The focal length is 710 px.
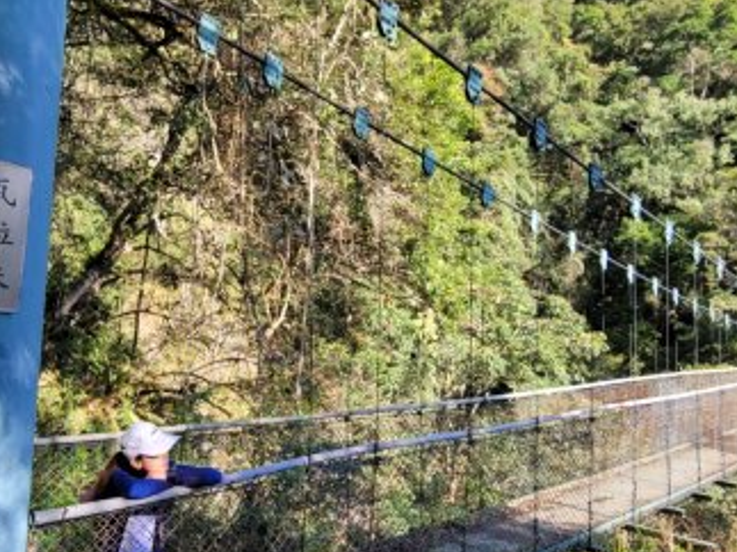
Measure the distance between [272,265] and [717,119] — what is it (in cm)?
1950

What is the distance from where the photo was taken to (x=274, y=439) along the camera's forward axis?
17.5ft

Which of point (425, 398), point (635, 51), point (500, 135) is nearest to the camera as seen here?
point (425, 398)

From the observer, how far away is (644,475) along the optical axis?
7.16 m

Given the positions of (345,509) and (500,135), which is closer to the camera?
(345,509)

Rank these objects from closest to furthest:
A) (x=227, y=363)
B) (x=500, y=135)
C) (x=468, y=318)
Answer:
(x=227, y=363) → (x=468, y=318) → (x=500, y=135)

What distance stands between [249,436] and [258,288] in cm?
219

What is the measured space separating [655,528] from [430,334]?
3318 mm

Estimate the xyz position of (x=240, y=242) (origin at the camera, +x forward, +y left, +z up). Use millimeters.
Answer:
(6458, 1184, 299)

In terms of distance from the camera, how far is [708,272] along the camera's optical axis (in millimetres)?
19553

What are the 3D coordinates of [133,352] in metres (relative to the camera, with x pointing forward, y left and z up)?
(6.65, 2.26, -0.74)

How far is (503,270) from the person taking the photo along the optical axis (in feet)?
38.3

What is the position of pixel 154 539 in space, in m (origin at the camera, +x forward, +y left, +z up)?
(2.08, 0.65, -0.80)

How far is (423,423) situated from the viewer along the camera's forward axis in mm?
7599

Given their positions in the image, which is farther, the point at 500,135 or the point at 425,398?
the point at 500,135

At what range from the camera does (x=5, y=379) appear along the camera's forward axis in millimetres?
1089

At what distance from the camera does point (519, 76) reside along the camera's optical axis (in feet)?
59.7

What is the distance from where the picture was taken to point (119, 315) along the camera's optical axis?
6.60 metres

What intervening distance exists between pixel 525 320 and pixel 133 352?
6.92 metres

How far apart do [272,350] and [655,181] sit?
15.4m

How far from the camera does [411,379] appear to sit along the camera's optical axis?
866 centimetres

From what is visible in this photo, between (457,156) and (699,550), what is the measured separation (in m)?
6.10

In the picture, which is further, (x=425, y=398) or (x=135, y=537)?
(x=425, y=398)
